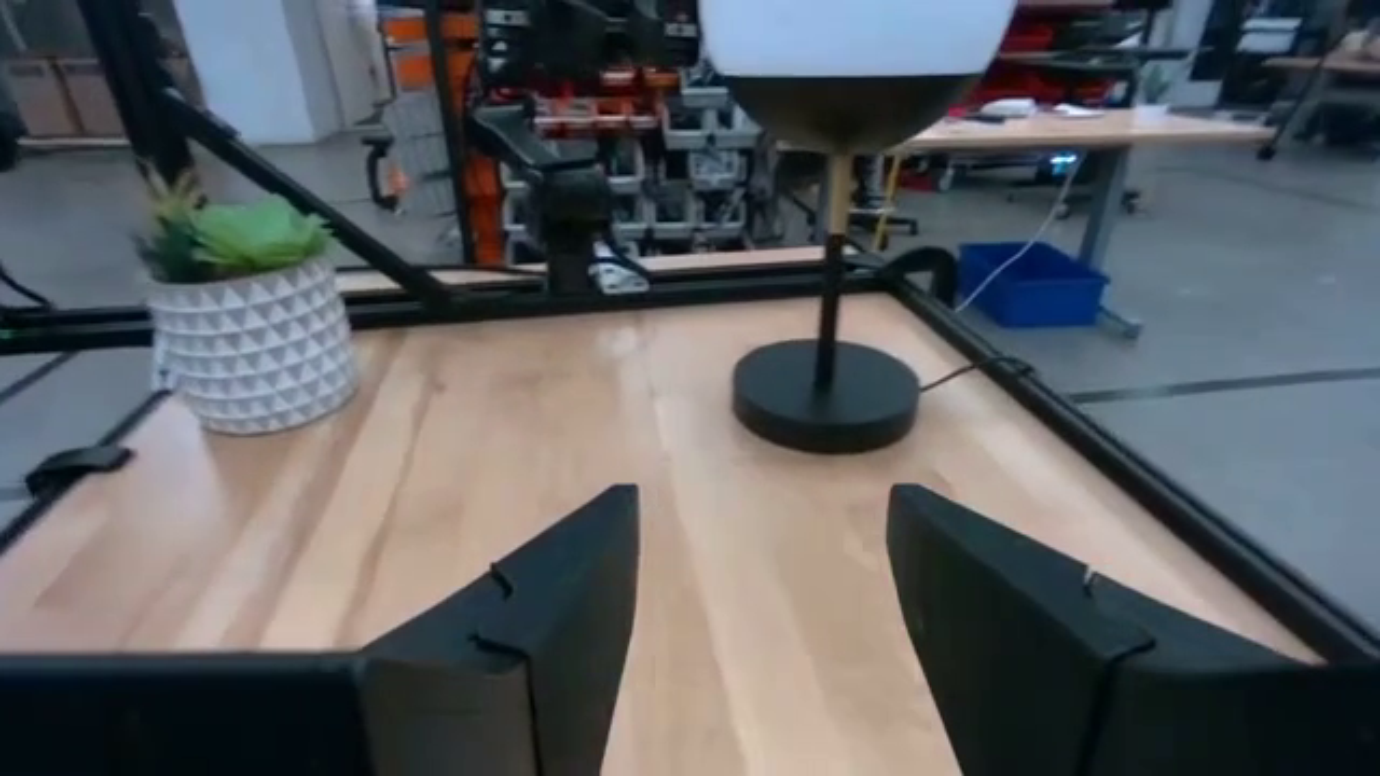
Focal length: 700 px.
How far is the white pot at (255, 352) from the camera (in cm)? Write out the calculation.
True span ≈ 12.2 cm
Edges: (244, 279), (267, 432)
Apparent span = √((267 - 244)² + (432 - 279)²) = 155 px
Distance = focal length · true span / apparent span = 700 · 12.2 / 155 = 55.1 cm
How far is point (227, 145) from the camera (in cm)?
63.1
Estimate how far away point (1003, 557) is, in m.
0.078
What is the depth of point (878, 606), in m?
0.381
